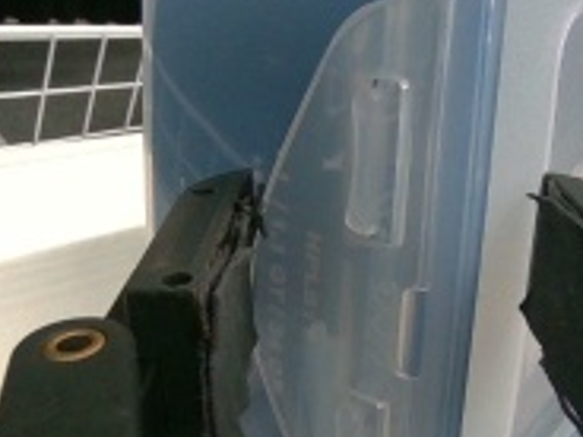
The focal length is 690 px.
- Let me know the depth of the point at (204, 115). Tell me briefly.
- The point at (204, 115) sits about 5.6 in away.
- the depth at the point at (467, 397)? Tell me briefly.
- 4.2 in from the camera.
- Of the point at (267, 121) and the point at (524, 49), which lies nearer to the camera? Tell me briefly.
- Looks like the point at (524, 49).
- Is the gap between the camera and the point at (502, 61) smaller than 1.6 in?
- no
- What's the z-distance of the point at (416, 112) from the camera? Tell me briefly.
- It's about 3.7 in away.
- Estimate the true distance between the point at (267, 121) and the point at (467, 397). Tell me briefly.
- Approximately 2.3 in.
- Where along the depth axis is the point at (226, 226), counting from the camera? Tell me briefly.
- Its depth is about 3.6 in.
